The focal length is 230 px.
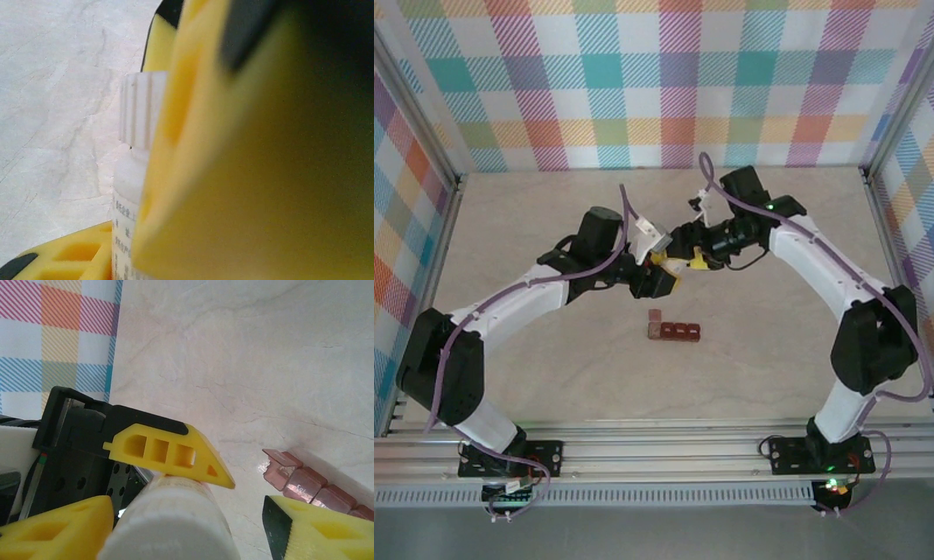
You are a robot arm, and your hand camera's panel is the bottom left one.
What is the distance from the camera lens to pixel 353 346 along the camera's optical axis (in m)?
0.21

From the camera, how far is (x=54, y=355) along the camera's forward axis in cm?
60.0

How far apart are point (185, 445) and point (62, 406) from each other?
6.8 centimetres

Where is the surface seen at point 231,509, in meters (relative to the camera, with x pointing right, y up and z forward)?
(0.070, -0.133, 0.344)

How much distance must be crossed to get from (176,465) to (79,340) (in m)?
0.64

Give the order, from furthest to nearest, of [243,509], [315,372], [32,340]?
[32,340] > [243,509] > [315,372]

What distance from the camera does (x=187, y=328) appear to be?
389 millimetres

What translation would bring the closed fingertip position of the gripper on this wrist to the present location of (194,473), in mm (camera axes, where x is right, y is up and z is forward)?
(3, 10, 14)

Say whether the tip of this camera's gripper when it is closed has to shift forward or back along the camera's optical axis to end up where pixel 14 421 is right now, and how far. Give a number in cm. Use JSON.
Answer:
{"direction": "forward", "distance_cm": 4.7}

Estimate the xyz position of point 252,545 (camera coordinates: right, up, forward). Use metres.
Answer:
(0.096, -0.175, 0.319)

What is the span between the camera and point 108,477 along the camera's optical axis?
5.47 inches

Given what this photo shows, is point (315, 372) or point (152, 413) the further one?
point (152, 413)

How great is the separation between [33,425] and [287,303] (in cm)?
27.6

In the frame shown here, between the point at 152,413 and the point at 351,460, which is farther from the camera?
the point at 152,413

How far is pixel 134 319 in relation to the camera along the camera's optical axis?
52.2 cm

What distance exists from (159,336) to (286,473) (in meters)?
0.34

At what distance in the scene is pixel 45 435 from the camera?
0.11 meters

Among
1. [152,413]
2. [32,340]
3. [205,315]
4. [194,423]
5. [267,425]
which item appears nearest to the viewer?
[267,425]

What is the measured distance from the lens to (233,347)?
31.9 cm

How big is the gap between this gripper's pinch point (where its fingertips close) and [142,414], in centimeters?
4.6

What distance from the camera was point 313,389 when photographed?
0.800 feet

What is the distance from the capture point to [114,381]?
633 millimetres

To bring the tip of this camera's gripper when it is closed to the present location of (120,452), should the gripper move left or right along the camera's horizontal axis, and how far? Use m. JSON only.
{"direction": "left", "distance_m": 0.031}

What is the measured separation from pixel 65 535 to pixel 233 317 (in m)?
0.32

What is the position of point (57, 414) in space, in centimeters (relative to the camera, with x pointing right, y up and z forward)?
(-6.5, 0.3, 11.7)

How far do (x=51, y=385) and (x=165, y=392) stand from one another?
375 mm
